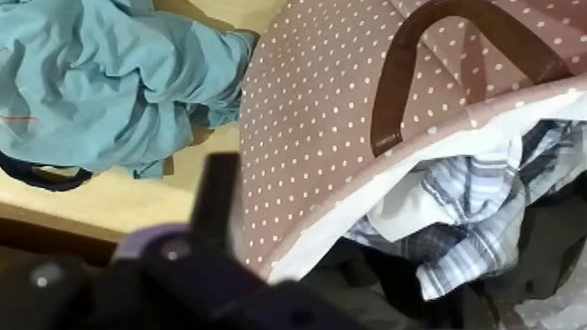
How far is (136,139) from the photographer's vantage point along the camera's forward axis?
76.1cm

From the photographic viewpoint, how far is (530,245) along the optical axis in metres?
0.631

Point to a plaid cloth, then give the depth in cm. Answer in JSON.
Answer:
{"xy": [490, 238], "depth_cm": 58.9}

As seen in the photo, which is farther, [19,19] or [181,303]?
[19,19]

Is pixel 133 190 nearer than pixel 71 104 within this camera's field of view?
No

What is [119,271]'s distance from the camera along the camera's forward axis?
0.120 meters

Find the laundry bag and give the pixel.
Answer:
[313, 98]

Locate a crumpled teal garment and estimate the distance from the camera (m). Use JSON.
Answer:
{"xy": [65, 40], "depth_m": 0.691}

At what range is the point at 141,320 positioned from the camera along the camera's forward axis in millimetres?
114

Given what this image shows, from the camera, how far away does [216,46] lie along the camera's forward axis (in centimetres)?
76.8

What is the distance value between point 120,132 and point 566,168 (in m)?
0.429

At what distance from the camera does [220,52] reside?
769 mm

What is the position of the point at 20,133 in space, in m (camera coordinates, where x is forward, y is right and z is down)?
(0.719, -0.267, -0.031)

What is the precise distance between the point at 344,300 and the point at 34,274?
21.90 inches

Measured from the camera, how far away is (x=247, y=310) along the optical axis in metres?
0.095

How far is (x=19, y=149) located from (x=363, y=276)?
14.24 inches

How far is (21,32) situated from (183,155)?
243 mm

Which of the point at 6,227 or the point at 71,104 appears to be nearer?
the point at 71,104

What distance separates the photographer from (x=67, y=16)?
69.0 cm

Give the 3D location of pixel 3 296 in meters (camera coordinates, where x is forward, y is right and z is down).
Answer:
(0.106, -0.041, 0.018)
